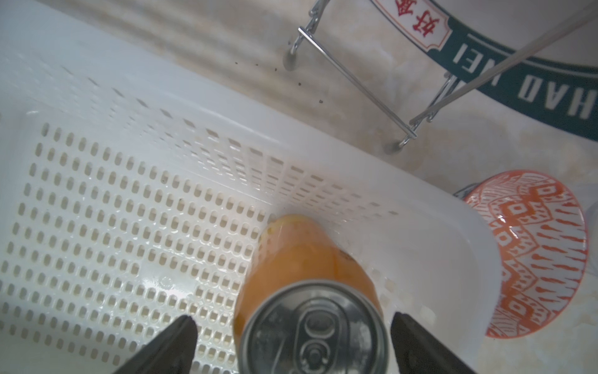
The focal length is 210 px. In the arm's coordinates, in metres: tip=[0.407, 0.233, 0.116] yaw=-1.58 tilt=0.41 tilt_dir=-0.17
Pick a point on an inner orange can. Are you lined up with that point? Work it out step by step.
Inner orange can: pixel (307, 259)
Going straight down, the gripper lands at: (296, 316)
Error right in the picture: about 0.004 m
Error up in the picture: about 0.025 m
Picture right, in the arm's axes = (cos(yaw), sin(yaw)) = (cos(-1.58), sin(-1.58)) = (-0.009, -1.000)
Picture up, in the arm's axes = (-sin(yaw), cos(yaw)) = (1.000, -0.009)
Move = error right * picture right + error up * picture up = 0.004 * (-0.009, -1.000) + 0.025 * (1.000, -0.009) = (0.025, -0.004) m
New position = tip + move = (0.407, 0.233) + (0.025, -0.004) = (0.432, 0.229) m
Length of the move = sqrt(0.025^2 + (-0.004)^2) = 0.025 m
Lined up (within 0.02 m)? 0.025 >= 0.02, so no
